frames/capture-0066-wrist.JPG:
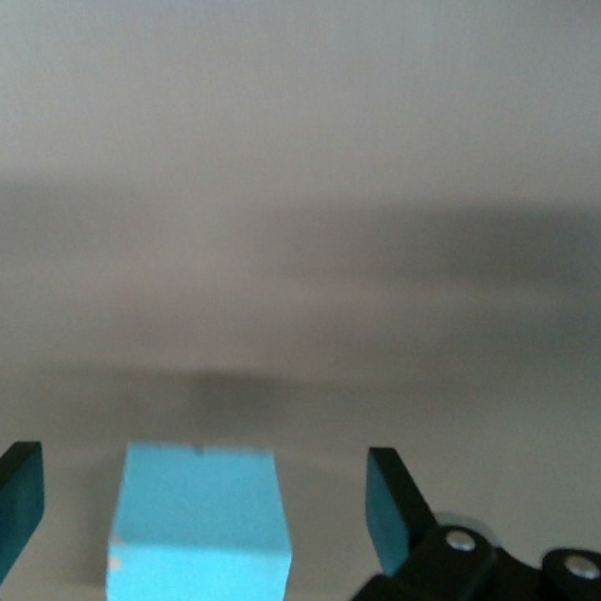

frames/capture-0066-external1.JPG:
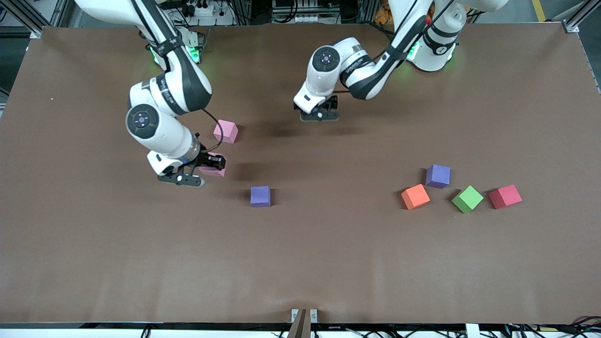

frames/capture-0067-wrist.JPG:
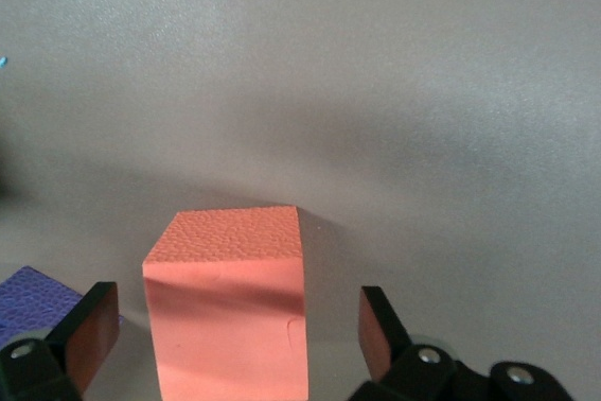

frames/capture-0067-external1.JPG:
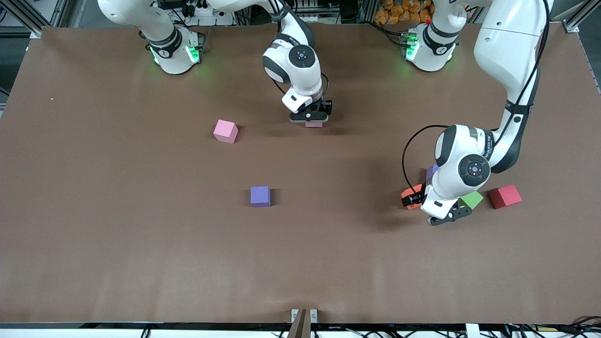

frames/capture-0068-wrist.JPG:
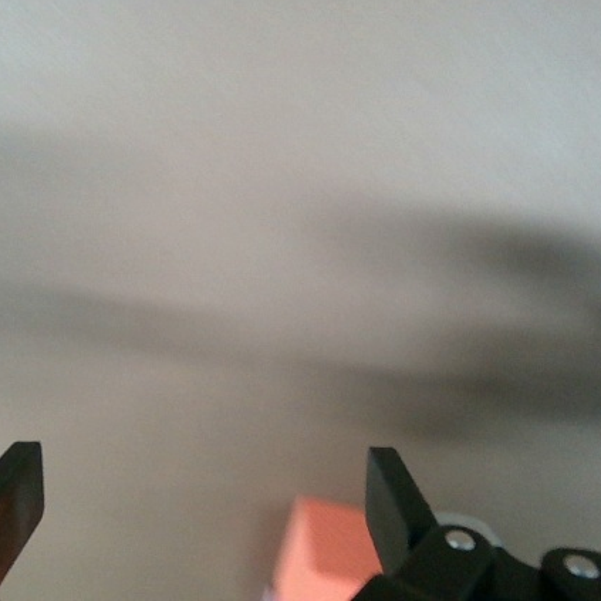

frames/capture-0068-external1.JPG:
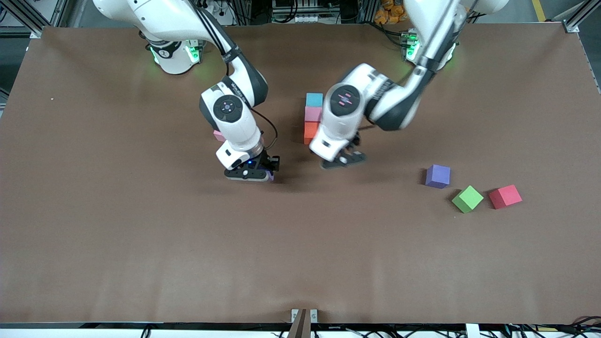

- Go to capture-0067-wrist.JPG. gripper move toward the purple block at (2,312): Left: 10.8 centimeters; down: 1.2 centimeters; forward: 1.7 centimeters
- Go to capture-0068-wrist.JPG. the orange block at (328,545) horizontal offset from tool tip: Right: 5.1 centimeters
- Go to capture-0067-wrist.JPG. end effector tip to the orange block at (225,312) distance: 1.8 centimeters
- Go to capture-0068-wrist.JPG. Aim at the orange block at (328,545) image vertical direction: Down
